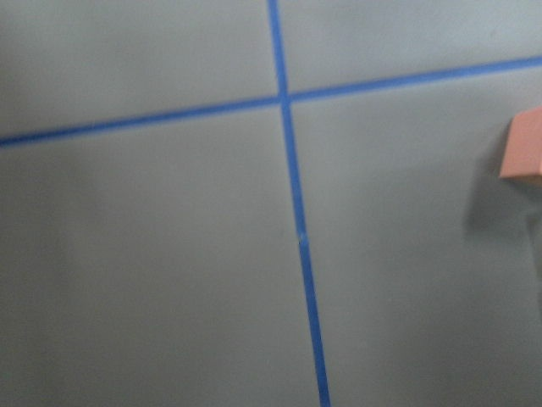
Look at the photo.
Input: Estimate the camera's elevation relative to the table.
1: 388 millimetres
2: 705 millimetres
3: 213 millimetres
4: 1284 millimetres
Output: 1
